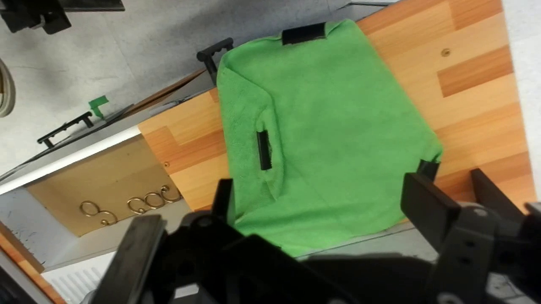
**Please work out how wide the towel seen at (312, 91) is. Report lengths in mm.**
218 millimeters

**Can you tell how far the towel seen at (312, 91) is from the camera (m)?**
Close to 0.335 meters.

